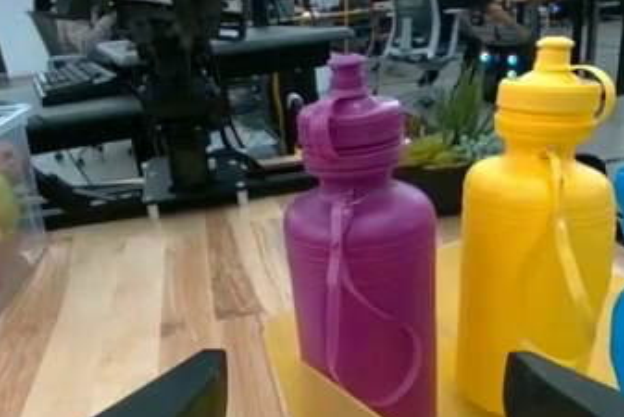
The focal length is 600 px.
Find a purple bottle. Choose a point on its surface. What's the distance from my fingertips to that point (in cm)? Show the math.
Where the fingertips would meet: pixel (367, 377), depth: about 10.9 cm
Purple bottle: pixel (360, 223), depth: about 26.1 cm
Ahead = object depth - fingertip depth = 26.1 - 10.9 = 15.2 cm
Right of the fingertips: about 1.1 cm
Down from the fingertips: about -4.1 cm
Distance = sqrt(ahead^2 + right^2 + down^2) = sqrt(15.2^2 + 1.1^2 + (-4.1)^2) = 15.8 cm
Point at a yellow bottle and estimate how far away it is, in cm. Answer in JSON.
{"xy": [537, 202], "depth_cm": 28.1}
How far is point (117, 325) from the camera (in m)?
0.488
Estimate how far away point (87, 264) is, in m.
0.607
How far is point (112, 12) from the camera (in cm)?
53.1
